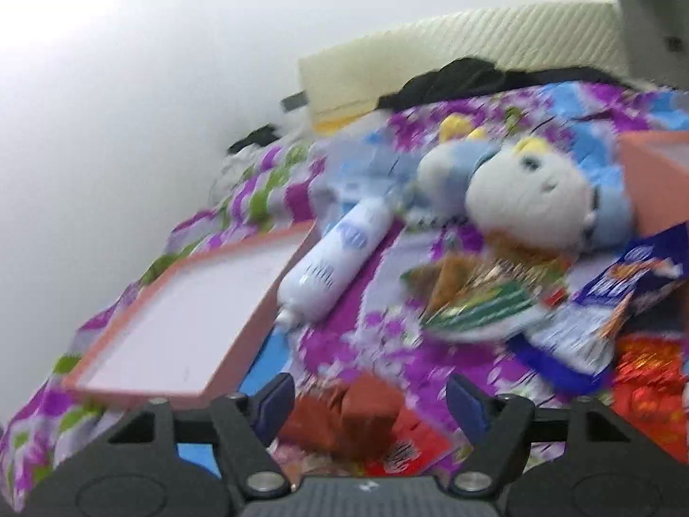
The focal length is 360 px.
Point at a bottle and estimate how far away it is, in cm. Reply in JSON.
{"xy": [310, 289], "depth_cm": 34.5}
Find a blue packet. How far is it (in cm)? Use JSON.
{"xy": [570, 347], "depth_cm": 20.7}
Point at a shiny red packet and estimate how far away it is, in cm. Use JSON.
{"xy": [649, 379], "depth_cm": 17.0}
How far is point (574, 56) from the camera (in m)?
1.27
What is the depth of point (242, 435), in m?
0.07
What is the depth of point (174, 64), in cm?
136.7
